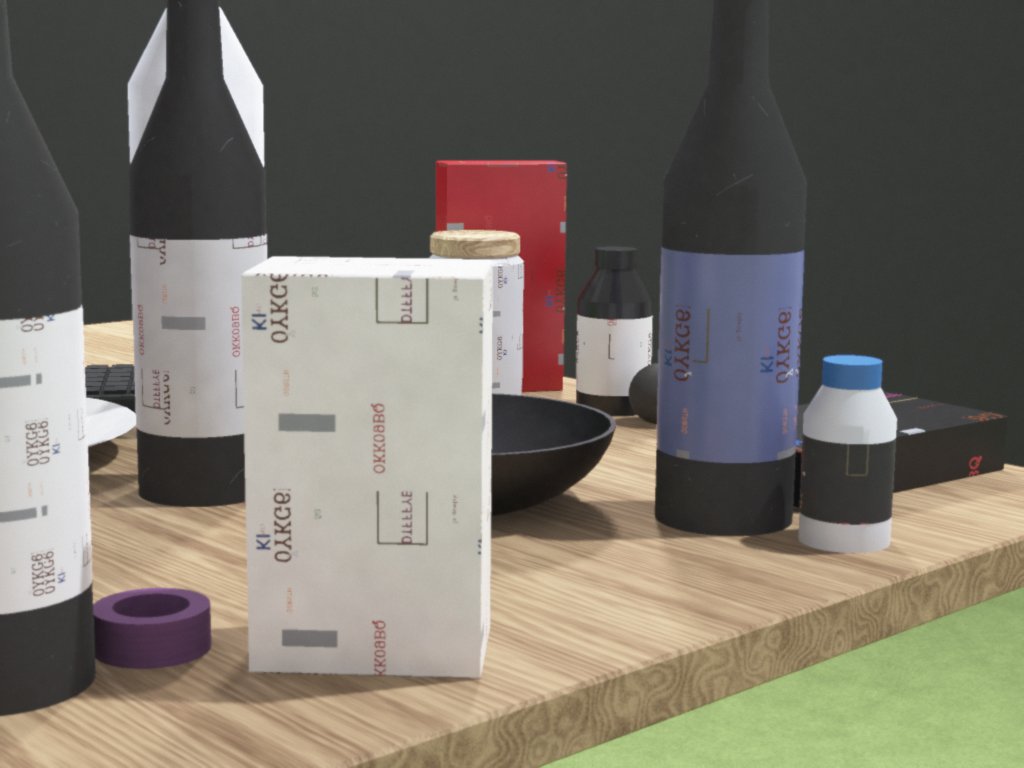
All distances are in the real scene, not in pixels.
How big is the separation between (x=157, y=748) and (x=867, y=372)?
41.8cm

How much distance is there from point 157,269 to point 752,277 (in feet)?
1.061

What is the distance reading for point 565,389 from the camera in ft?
4.209

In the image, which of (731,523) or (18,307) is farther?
(731,523)

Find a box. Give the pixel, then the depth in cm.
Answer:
[368, 465], 64.5 cm

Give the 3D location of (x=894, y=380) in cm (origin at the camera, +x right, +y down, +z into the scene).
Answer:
(89.8, -0.8, 384.4)

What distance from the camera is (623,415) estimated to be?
1181mm

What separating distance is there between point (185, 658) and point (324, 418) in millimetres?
121

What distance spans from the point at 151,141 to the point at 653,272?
278.4 centimetres

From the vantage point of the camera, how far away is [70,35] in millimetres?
3209

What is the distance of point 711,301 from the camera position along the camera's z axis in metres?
0.851

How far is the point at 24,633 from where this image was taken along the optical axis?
61.4 centimetres

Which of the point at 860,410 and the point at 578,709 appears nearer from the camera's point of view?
the point at 578,709

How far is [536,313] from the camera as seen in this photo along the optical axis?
1260 mm

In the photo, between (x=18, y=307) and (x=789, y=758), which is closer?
(x=18, y=307)

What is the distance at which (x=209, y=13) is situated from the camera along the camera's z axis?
89.7 centimetres

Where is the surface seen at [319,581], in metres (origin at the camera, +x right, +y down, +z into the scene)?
(-0.077, 0.079, 0.655)

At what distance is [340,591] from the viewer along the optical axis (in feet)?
2.149
